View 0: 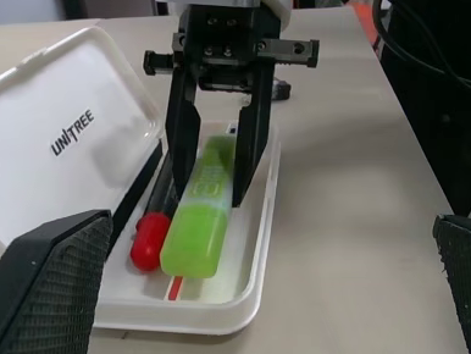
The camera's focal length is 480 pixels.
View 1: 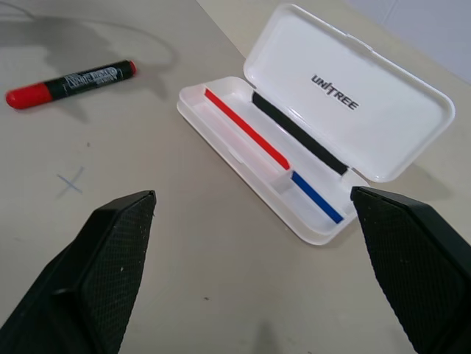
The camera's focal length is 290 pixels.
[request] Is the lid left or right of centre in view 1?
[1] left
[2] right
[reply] [2] right
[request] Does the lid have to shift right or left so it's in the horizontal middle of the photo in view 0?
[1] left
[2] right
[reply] [2] right
